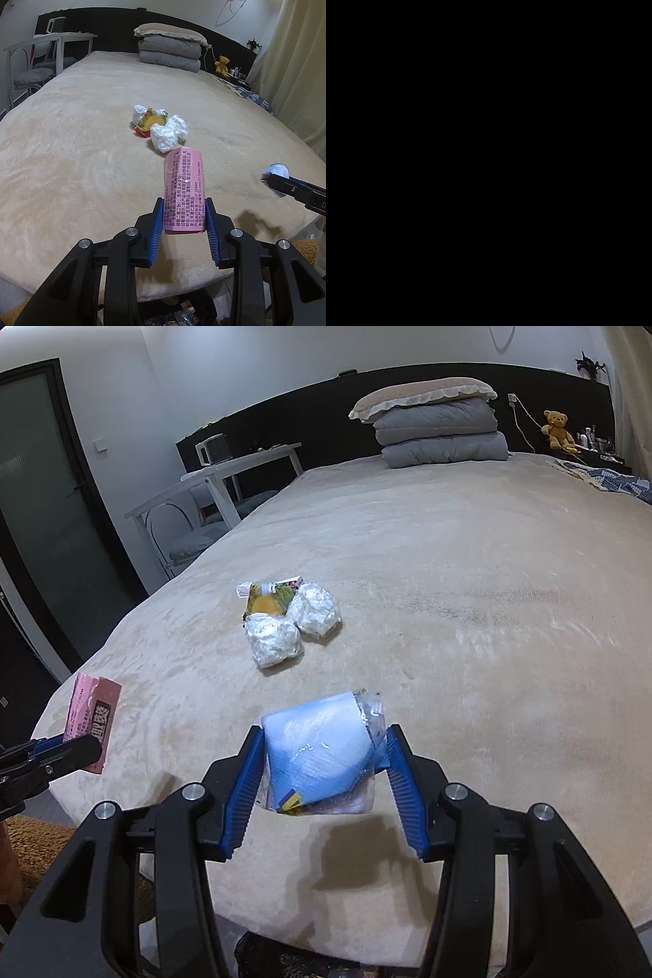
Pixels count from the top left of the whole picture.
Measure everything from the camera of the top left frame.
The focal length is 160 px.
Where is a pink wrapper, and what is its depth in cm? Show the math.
Position in the image: (184, 191)
Opposite edges: (184, 146), (184, 234)
Size in the image = 234 - 146 = 88 px
Physical size: about 6.2 cm
Depth = focal length * physical size / size in the image = 160 * 6.2 / 88 = 11.3 cm
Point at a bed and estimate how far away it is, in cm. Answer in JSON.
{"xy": [69, 158], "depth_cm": 20.9}
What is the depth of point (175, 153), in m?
0.118
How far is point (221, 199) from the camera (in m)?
0.268
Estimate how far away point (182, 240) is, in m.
0.191
